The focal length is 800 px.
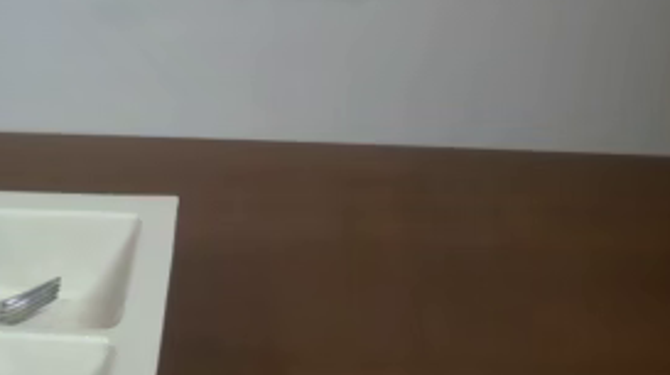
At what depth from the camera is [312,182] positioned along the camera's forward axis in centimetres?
57.2

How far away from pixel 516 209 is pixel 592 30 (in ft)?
0.511

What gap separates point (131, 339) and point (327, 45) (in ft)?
1.129

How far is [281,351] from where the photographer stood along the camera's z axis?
15.61 inches

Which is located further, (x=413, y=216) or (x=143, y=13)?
(x=143, y=13)

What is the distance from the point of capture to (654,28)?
629mm

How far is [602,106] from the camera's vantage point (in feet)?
2.144

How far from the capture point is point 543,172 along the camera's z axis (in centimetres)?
62.7

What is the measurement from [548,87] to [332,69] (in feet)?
0.542

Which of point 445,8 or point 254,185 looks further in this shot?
point 445,8

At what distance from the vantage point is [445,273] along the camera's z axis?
1.575 ft

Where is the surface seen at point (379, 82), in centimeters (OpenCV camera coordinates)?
(3.1, -7.9, 62.3)

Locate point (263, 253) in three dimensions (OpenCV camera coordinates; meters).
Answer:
(-0.044, 0.040, 0.478)

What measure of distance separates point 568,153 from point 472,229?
17.2cm

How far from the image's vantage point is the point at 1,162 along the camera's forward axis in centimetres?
55.3

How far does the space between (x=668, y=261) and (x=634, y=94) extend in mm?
173

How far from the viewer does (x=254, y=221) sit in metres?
0.511

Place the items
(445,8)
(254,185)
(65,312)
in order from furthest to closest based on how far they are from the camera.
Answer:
(445,8), (254,185), (65,312)

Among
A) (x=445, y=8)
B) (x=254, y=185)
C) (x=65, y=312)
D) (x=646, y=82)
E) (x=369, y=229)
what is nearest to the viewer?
(x=65, y=312)

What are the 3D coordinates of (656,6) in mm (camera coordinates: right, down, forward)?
(227, -130, 621)

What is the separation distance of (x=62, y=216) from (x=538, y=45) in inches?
15.16

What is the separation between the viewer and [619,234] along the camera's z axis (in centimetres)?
54.8
